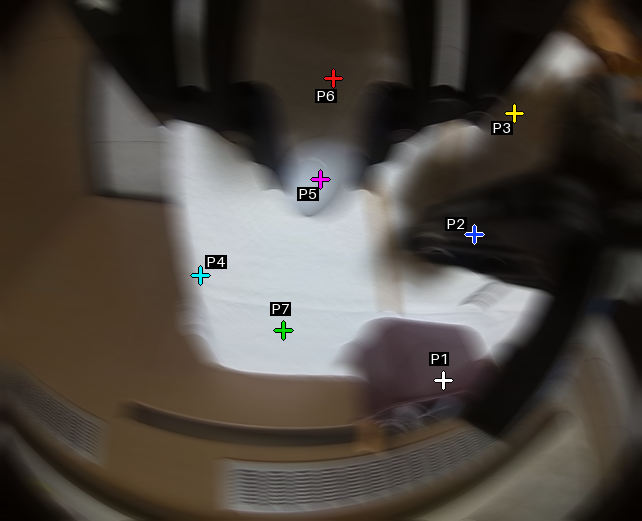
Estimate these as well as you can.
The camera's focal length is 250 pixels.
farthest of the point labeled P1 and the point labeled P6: The point labeled P1
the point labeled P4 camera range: 19.7 cm
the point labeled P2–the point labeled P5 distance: 8.2 cm
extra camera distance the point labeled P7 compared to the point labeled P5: 14.3 cm
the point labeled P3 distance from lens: 12.3 cm
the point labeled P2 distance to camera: 10.9 cm
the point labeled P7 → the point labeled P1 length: 18.4 cm
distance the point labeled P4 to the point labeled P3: 29.2 cm
